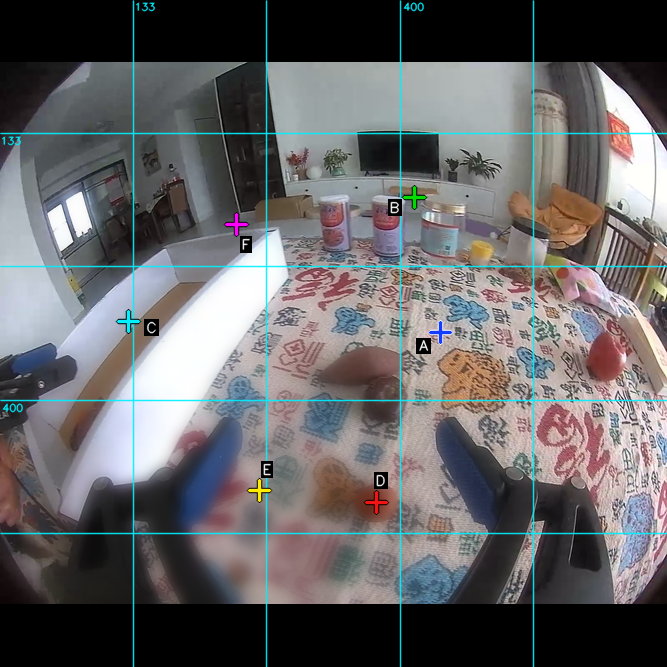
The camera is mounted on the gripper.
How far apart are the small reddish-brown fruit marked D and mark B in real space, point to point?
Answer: 2.765 m
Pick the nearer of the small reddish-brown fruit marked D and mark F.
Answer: The small reddish-brown fruit marked D
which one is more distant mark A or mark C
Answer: Mark C
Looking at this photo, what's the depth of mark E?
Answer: 0.198 m
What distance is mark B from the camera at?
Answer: 2.231 m
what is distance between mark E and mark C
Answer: 0.454 m
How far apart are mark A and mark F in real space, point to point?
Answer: 3.366 m
